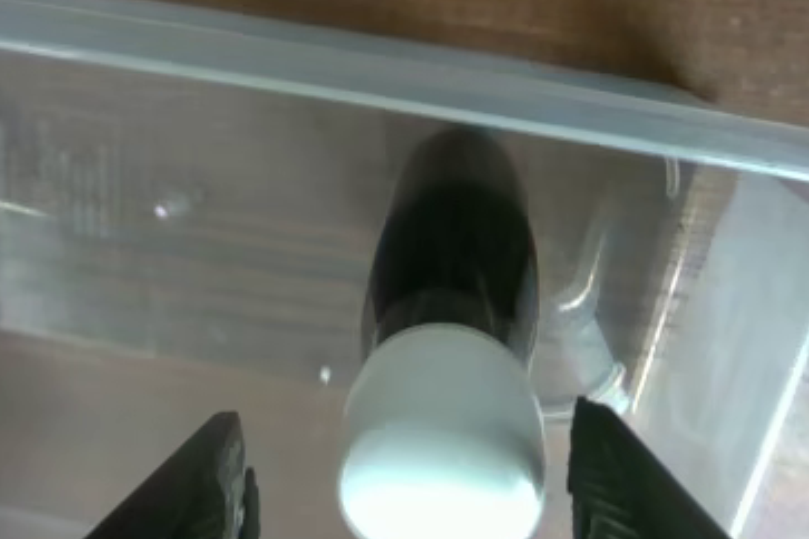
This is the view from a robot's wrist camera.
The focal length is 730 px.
Q1. Is the gripper going to be short of the container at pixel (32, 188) even after moving 5.4 centimetres in the direction it points? Write 1 for yes and 0 for no.
A1. 1

Q2. Should you shift left or right to be lined up with the container?
A2. left

